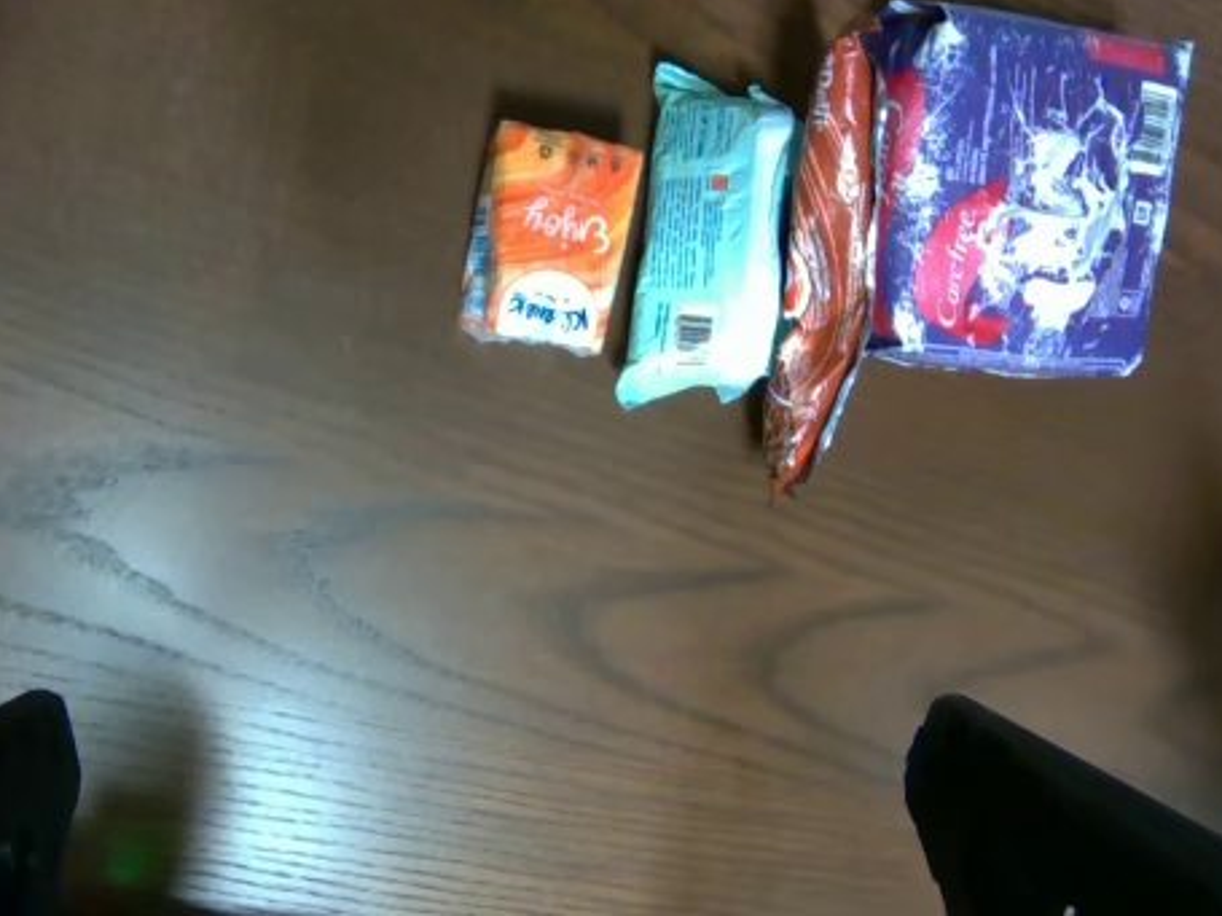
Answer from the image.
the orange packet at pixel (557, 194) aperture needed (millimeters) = 54
